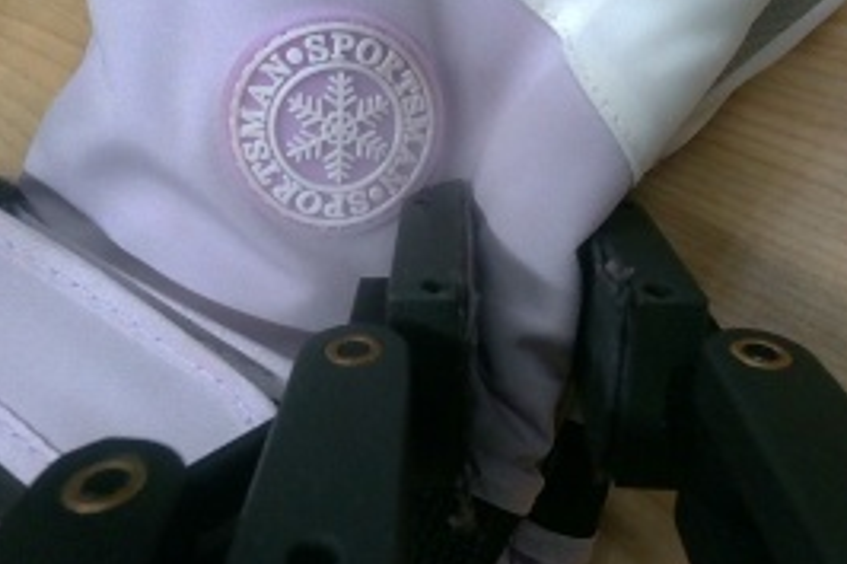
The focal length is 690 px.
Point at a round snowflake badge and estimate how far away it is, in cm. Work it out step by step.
Location: (329, 125)
Opposite edges: (262, 50), (404, 192)
Size in the image = √((404 - 262)² + (192 - 50)²) = 201 px
True size ≈ 2.6 cm
Distance = focal length · true size / size in the image = 690 · 2.6 / 201 = 8.9 cm
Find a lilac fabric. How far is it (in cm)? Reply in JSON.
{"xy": [523, 364], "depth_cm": 9.3}
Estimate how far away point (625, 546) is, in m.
0.104
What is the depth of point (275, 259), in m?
0.096
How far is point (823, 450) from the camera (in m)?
0.056
